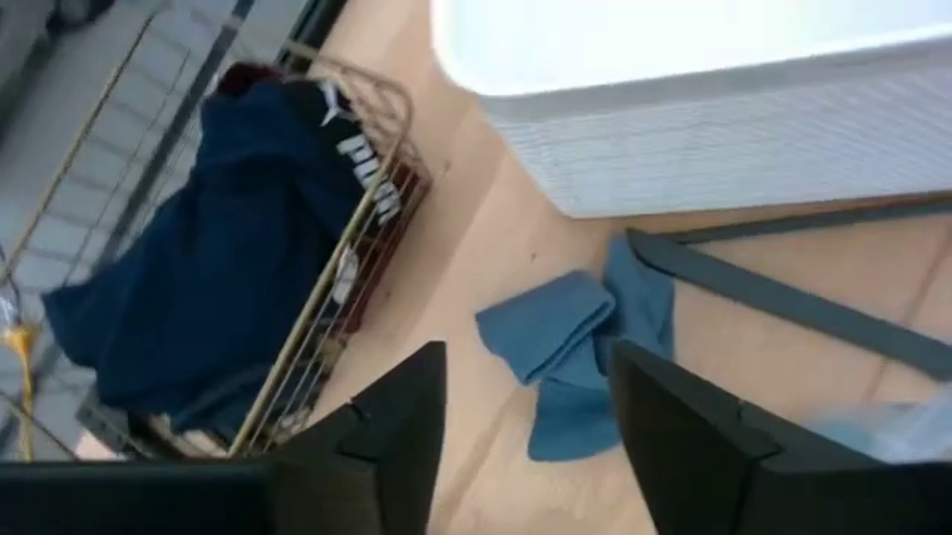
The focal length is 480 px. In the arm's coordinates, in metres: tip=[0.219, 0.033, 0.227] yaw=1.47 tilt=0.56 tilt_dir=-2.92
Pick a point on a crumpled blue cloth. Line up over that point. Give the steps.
Crumpled blue cloth: pixel (573, 349)
Where the gripper would land: (559, 357)
Offset right in the image ≈ 0.009 m
Offset up in the image ≈ 0.005 m
Image right, in the arm's axes = (cos(yaw), sin(yaw)) = (cos(1.47), sin(1.47)) = (0.101, 0.995)
Image up, in the arm's axes = (-sin(yaw), cos(yaw)) = (-0.995, 0.101)
Move = offset right * image right + offset up * image up = 0.009 * (0.101, 0.995) + 0.005 * (-0.995, 0.101) = (-0.004, 0.009) m
New position = tip + move = (0.219, 0.033) + (-0.004, 0.009) = (0.215, 0.042) m
Length of the move = sqrt((-0.004)^2 + 0.009^2) = 0.010 m
Lined up to begin with (within 0.02 m)? 0.010 < 0.02, so yes
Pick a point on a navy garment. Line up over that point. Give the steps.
Navy garment: pixel (208, 283)
Where the gripper would land: (559, 357)
Offset right in the image ≈ -0.202 m
Offset up in the image ≈ 0.044 m
Image right, in the arm's axes = (cos(yaw), sin(yaw)) = (cos(1.47), sin(1.47)) = (0.101, 0.995)
Image up, in the arm's axes = (-sin(yaw), cos(yaw)) = (-0.995, 0.101)
Move = offset right * image right + offset up * image up = -0.202 * (0.101, 0.995) + 0.044 * (-0.995, 0.101) = (-0.064, -0.197) m
New position = tip + move = (0.219, 0.033) + (-0.064, -0.197) = (0.155, -0.164) m
Length of the move = sqrt((-0.064)^2 + (-0.197)^2) = 0.207 m
Lined up to begin with (within 0.02 m)? 0.207 >= 0.02, so no
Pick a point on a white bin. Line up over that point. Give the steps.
White bin: pixel (714, 104)
Where the gripper would land: (559, 357)
Offset right in the image ≈ 0.059 m
Offset up in the image ≈ 0.082 m
Image right, in the arm's axes = (cos(yaw), sin(yaw)) = (cos(1.47), sin(1.47)) = (0.101, 0.995)
Image up, in the arm's axes = (-sin(yaw), cos(yaw)) = (-0.995, 0.101)
Move = offset right * image right + offset up * image up = 0.059 * (0.101, 0.995) + 0.082 * (-0.995, 0.101) = (-0.076, 0.067) m
New position = tip + move = (0.219, 0.033) + (-0.076, 0.067) = (0.143, 0.100) m
Length of the move = sqrt((-0.076)^2 + 0.067^2) = 0.101 m
Lined up to begin with (within 0.02 m)? 0.101 >= 0.02, so no
